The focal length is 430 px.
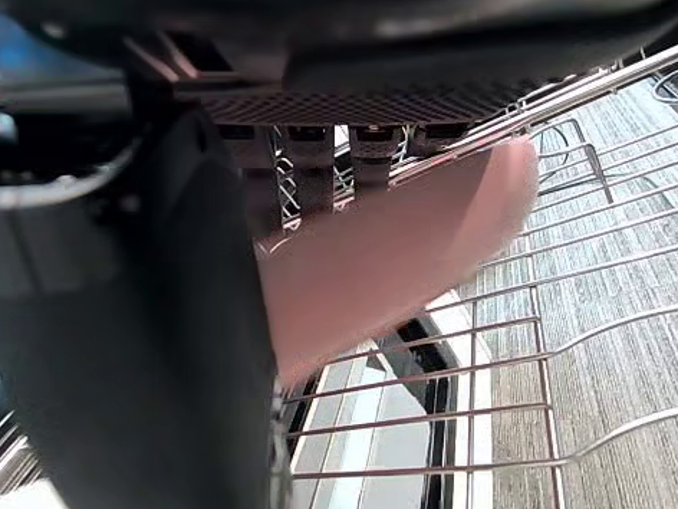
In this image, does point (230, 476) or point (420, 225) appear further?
point (420, 225)

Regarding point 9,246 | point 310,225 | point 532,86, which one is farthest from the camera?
point 310,225

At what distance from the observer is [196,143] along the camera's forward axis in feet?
0.19

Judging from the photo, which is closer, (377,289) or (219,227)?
(219,227)

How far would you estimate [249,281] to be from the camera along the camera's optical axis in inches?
2.73

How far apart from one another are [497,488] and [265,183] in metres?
0.58

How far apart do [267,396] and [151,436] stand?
0.069 ft

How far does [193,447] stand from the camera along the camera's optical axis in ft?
0.20

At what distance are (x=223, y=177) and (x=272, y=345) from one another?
3.3 cm

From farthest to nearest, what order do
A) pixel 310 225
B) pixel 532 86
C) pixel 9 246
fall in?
pixel 310 225 → pixel 532 86 → pixel 9 246

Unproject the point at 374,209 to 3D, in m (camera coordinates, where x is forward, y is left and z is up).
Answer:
(0.094, -0.007, 0.010)

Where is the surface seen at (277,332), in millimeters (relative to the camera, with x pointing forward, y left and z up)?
(85, 12, -15)

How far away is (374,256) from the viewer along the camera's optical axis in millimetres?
94

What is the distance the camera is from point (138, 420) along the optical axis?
2.25 inches

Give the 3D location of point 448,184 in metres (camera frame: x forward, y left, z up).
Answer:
(0.097, -0.024, 0.016)

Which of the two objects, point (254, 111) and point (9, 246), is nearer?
point (9, 246)

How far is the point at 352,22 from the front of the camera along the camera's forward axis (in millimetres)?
49

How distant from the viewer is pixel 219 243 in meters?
0.06

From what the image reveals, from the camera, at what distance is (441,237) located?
9.5 centimetres

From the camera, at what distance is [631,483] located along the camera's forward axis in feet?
1.59

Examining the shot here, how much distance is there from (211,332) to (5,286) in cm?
2.4

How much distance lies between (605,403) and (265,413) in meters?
0.64

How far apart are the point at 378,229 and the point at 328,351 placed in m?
0.03
